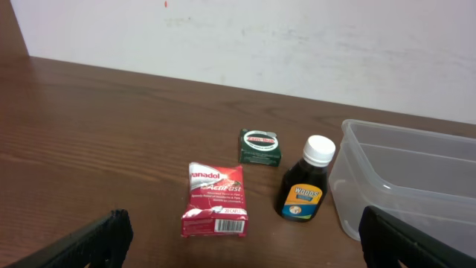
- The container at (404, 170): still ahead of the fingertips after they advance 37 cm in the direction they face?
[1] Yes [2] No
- 2
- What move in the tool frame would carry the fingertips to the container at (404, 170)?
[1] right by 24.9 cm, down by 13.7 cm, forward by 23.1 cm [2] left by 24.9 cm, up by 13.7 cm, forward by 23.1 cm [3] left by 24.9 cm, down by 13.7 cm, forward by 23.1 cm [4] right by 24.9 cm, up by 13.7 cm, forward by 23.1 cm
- 1
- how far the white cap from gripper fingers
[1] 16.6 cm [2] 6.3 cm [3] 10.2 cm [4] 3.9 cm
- 1
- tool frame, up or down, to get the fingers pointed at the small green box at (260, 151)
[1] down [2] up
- 1
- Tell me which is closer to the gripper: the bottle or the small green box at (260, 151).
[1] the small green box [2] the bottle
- 2
